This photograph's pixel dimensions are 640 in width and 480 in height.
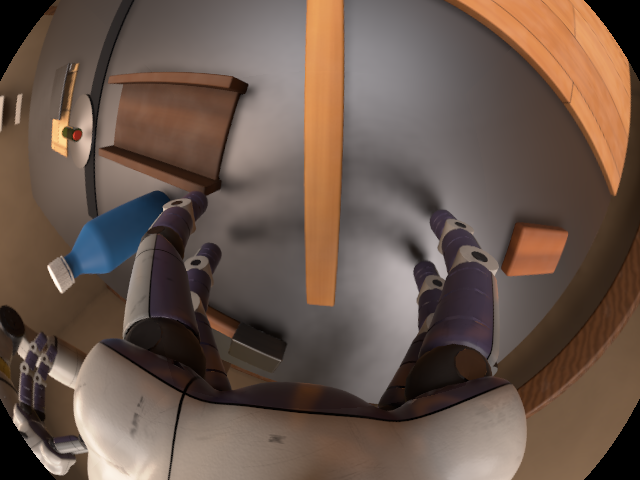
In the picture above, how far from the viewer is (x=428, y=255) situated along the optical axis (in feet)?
0.73

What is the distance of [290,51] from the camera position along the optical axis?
0.15m

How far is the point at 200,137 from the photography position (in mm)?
188

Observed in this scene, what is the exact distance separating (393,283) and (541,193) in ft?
0.78

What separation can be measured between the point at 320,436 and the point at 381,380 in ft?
1.40

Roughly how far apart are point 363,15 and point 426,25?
63mm

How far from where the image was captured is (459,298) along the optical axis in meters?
0.07

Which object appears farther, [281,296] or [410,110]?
[281,296]

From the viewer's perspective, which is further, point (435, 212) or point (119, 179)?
point (119, 179)

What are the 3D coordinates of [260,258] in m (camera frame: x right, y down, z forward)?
(-0.072, 0.022, 0.253)

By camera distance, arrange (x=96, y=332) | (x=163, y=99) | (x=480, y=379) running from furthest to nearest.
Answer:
(x=96, y=332) → (x=163, y=99) → (x=480, y=379)

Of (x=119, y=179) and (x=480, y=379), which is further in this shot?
(x=119, y=179)

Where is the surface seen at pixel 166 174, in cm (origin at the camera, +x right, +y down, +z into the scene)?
(-16.4, -7.0, 18.2)

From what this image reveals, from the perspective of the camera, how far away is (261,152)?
198 mm

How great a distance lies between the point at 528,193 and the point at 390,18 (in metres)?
0.25

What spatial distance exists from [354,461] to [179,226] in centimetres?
14.5

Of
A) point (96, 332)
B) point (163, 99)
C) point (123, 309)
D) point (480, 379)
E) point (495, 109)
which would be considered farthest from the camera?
point (123, 309)

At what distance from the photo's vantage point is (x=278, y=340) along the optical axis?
0.30 m

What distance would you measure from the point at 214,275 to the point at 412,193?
0.894 ft

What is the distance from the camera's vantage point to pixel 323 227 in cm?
21.2

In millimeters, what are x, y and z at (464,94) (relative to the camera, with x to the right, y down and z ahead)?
(142, -143, 144)

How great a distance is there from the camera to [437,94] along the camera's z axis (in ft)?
0.49

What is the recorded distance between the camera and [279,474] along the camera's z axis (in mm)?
17
